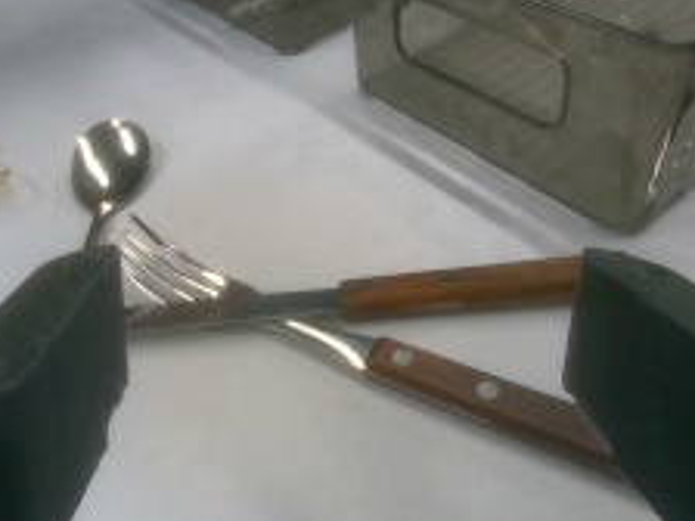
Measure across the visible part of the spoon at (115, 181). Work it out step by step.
Real size: about 3.1 cm
Edges: (72, 181), (144, 181)
Size in the image = 144 - 72 = 72 px
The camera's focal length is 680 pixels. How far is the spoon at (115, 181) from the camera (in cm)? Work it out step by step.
Distance from the camera = focal length * real size / size in the image = 680 * 3.1 / 72 = 29.3 cm
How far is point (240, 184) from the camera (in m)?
0.291
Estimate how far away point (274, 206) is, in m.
0.279
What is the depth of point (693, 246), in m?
0.235
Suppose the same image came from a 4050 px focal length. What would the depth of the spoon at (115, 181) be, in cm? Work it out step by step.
Distance from the camera = focal length * real size / size in the image = 4050 * 3.1 / 72 = 174.4 cm
